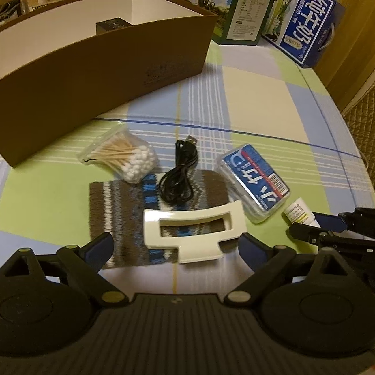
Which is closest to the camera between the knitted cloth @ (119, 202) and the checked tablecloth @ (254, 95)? The knitted cloth.
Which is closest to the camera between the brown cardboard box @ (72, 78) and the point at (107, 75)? The brown cardboard box @ (72, 78).
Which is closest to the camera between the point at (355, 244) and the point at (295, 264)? The point at (295, 264).
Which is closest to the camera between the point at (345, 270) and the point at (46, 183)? The point at (345, 270).
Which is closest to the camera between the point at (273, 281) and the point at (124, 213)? The point at (273, 281).
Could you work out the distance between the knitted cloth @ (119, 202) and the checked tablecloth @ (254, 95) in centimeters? Approximately 28.8 centimetres.
